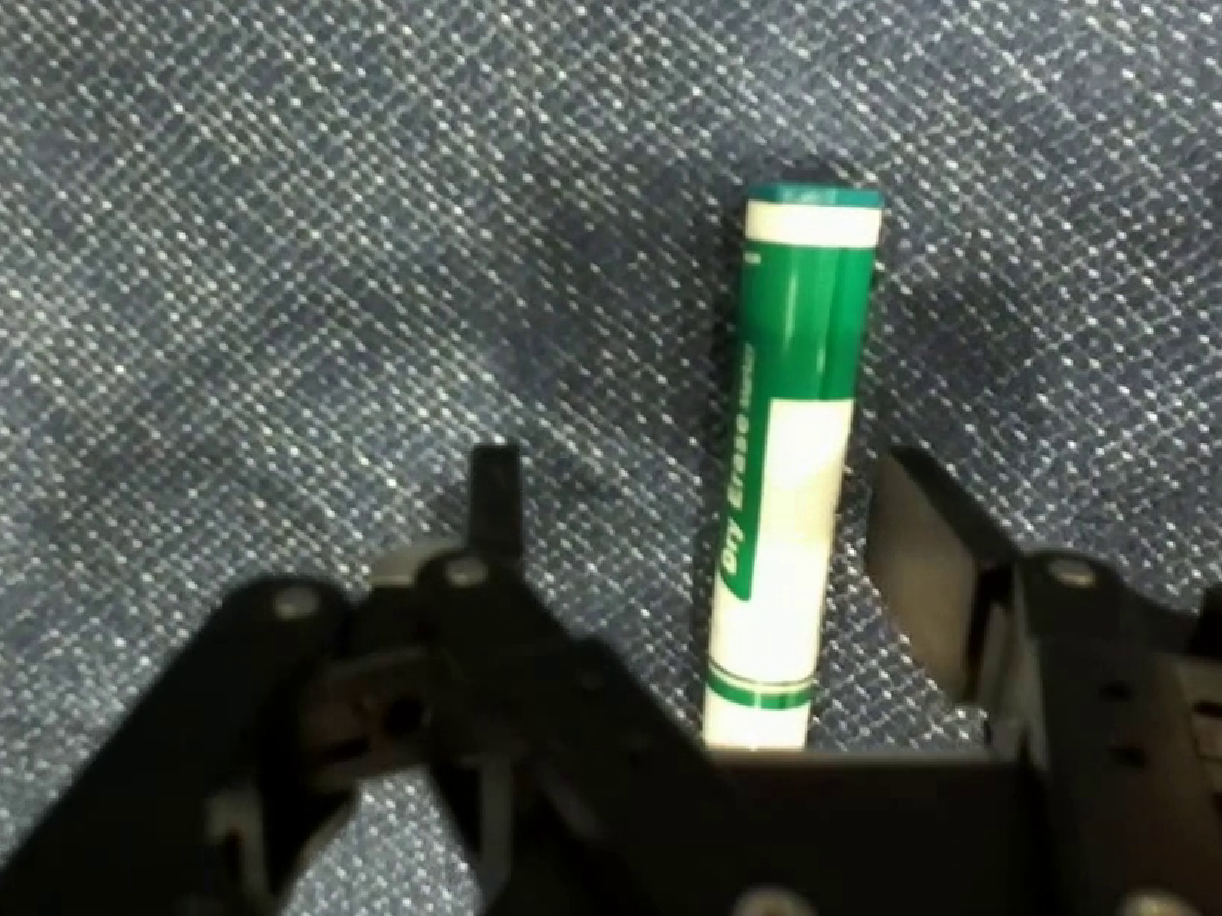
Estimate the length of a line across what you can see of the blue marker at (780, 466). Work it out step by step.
Real size ~ 1.7 cm
Opposite edges: (732, 462), (843, 473)
Size in pixels = sqrt((843 - 732)**2 + (473 - 462)**2) = 112 px
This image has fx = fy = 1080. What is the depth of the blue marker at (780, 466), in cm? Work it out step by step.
Distance from the camera = focal length * real size / size in pixels = 1080 * 1.7 / 112 = 16.4 cm
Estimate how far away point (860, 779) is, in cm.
9.4
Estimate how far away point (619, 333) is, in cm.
18.0
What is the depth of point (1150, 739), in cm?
8.9
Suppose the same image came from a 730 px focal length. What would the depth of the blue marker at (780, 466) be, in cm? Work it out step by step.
Distance from the camera = focal length * real size / size in pixels = 730 * 1.7 / 112 = 11.1 cm
